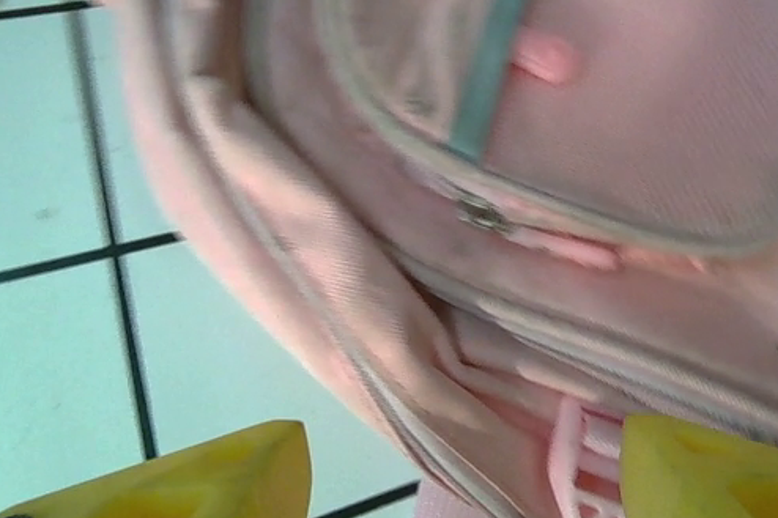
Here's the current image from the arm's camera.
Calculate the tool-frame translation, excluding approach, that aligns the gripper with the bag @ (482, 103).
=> Right 0.3 in / up 1.1 in
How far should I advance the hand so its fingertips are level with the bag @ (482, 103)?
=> 3.5 in
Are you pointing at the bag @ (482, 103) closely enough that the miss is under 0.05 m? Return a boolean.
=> True
